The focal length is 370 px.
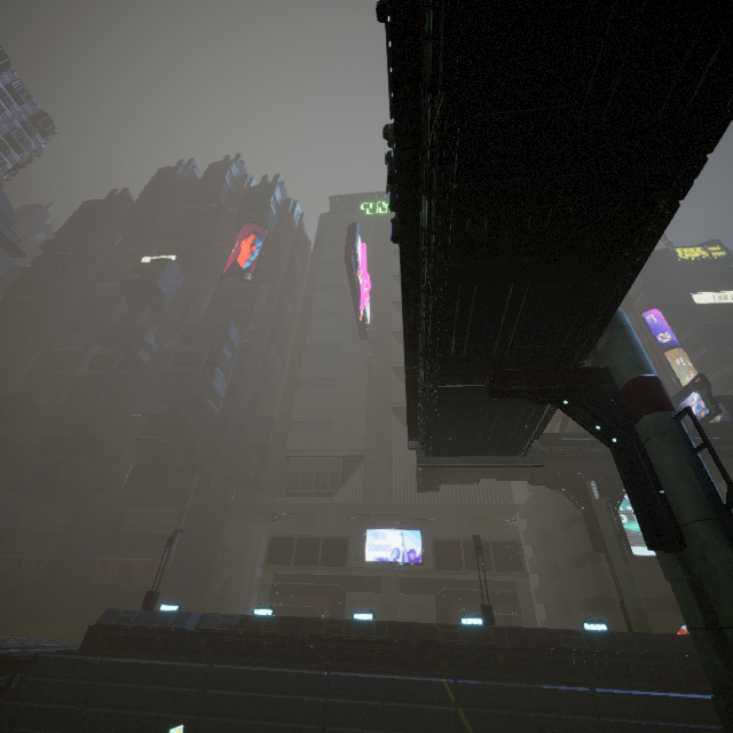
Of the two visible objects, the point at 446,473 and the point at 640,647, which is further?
the point at 446,473

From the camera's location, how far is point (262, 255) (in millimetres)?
64625

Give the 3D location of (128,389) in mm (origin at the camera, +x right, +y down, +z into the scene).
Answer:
(-30152, 2979, 46500)

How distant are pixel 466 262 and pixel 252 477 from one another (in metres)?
41.2

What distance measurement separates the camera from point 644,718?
51.7 ft

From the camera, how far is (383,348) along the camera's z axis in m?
49.0

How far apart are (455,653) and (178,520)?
101 feet

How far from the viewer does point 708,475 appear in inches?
312

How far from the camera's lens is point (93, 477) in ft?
134

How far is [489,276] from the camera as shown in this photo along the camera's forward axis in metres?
8.51

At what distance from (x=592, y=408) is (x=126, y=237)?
277 feet

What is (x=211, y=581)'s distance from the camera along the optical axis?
3691 centimetres

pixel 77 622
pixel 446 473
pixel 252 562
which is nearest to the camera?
pixel 446 473

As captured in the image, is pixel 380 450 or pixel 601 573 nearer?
pixel 601 573

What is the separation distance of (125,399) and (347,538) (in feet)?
110

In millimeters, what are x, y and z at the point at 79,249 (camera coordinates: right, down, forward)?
(-52987, -21681, 67688)

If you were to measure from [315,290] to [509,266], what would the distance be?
184 ft

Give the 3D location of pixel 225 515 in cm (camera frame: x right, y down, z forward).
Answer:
(-1555, 1643, 4028)

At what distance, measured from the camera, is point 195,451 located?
4112 cm

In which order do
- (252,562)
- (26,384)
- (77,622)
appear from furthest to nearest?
(26,384) > (252,562) > (77,622)

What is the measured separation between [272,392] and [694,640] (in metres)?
52.3

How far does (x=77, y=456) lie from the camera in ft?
135

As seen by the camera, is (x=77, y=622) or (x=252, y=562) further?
(x=252, y=562)
